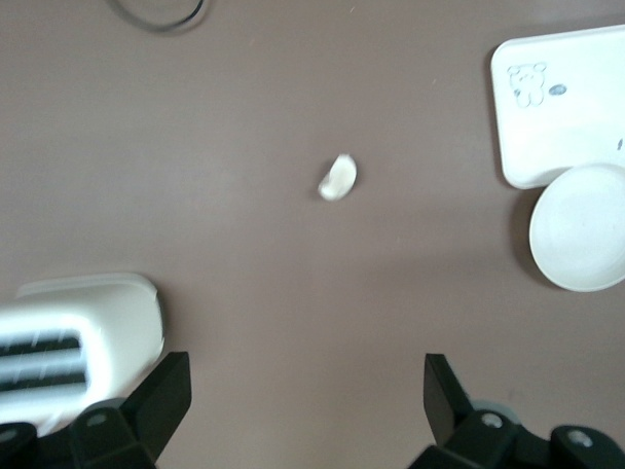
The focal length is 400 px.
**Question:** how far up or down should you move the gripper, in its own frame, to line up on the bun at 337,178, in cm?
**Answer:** Go 9.5cm up.

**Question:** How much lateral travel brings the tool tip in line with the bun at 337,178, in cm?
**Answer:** Just about 1.7cm to the right.

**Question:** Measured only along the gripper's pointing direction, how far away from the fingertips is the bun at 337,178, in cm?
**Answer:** Around 42.5cm forward.

